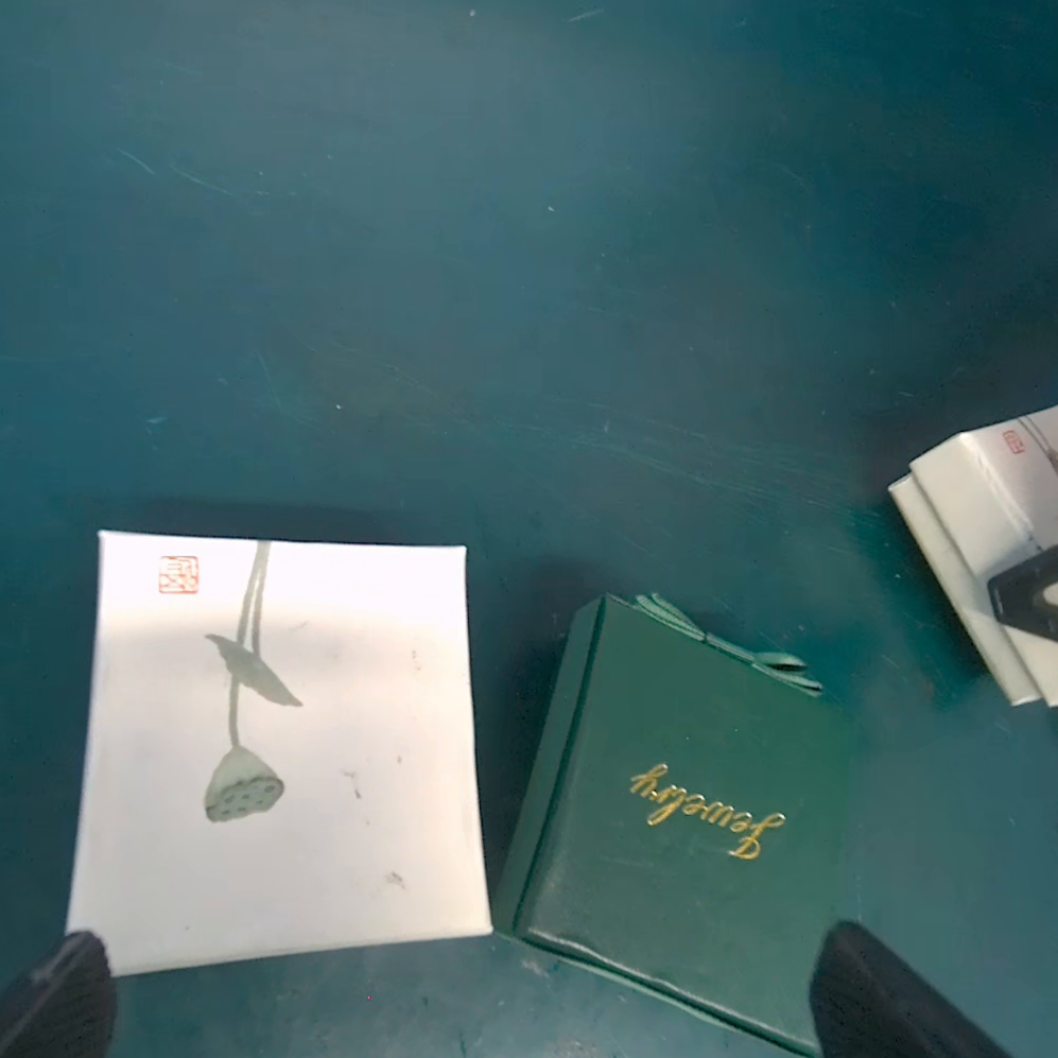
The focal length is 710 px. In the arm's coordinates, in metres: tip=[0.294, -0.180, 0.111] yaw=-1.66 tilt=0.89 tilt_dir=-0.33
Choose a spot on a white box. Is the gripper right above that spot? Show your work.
White box: pixel (279, 817)
Where the gripper would land: (380, 889)
Error right in the picture ~ -0.022 m
Error up in the picture ~ 0.013 m
Picture right, in the arm's axes = (cos(yaw), sin(yaw)) = (cos(-1.66), sin(-1.66)) = (-0.089, -0.996)
Picture up, in the arm's axes = (-sin(yaw), cos(yaw)) = (0.996, -0.089)
Move = error right * picture right + error up * picture up = -0.022 * (-0.089, -0.996) + 0.013 * (0.996, -0.089) = (0.015, 0.021) m
New position = tip + move = (0.294, -0.180) + (0.015, 0.021) = (0.309, -0.159) m
Distance to move = sqrt(0.015**2 + 0.021**2) = 0.026 m
Lined up (within 0.02 m)? 0.026 >= 0.02, so no
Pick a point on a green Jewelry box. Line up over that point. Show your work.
Green Jewelry box: pixel (676, 848)
Where the gripper would land: (380, 889)
Error right in the picture ~ 0.073 m
Error up in the picture ~ 0.007 m
Picture right, in the arm's axes = (cos(yaw), sin(yaw)) = (cos(-1.66), sin(-1.66)) = (-0.089, -0.996)
Picture up, in the arm's axes = (-sin(yaw), cos(yaw)) = (0.996, -0.089)
Move = error right * picture right + error up * picture up = 0.073 * (-0.089, -0.996) + 0.007 * (0.996, -0.089) = (0.000, -0.073) m
New position = tip + move = (0.294, -0.180) + (0.000, -0.073) = (0.294, -0.253) m
Distance to move = sqrt(0.000**2 + (-0.073)**2) = 0.073 m
Lined up already (within 0.02 m)? 0.073 >= 0.02, so no
